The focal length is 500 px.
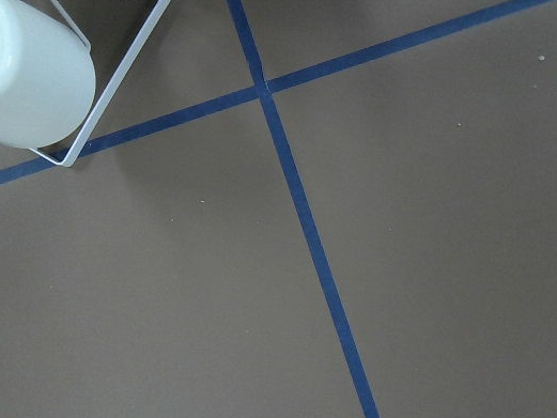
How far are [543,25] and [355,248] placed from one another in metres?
0.211

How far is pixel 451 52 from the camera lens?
36.6cm

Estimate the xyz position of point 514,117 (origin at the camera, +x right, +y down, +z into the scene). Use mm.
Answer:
(171, -66, 365)

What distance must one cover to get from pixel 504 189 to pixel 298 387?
20.7 cm

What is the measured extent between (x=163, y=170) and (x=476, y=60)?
24.1cm

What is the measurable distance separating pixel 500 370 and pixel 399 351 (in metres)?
0.075

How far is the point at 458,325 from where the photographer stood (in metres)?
0.362

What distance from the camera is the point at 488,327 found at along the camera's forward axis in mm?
362

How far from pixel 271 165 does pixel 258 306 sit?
0.104 metres

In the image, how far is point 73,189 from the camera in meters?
0.362

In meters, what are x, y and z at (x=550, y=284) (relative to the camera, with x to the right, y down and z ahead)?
(0.196, 0.055, 0.363)

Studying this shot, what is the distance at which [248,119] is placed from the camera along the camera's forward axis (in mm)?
364

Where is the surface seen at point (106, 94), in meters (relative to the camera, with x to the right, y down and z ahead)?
(-0.124, -0.082, 0.356)

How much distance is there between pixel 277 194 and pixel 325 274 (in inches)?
2.68

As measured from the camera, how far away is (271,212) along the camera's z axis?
36.3cm

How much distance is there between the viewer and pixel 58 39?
9.55 inches

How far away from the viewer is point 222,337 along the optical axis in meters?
0.361

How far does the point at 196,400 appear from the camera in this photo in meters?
0.360
